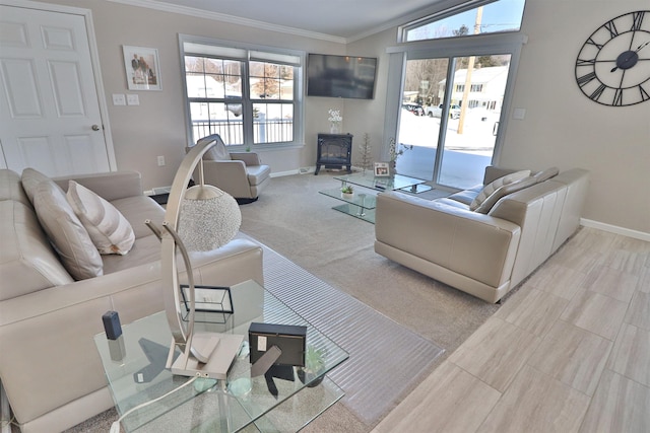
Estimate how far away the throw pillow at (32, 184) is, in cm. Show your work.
Edges: (47, 176), (29, 200)
Physical span: about 16.5 cm
Span in pixels = sqrt((47 - 29)^2 + (200 - 176)^2) = 30 px
Focal length: about 330 px
Distance from the camera = focal length * physical span / span in pixels = 330 * 16.5 / 30 = 181.5 cm
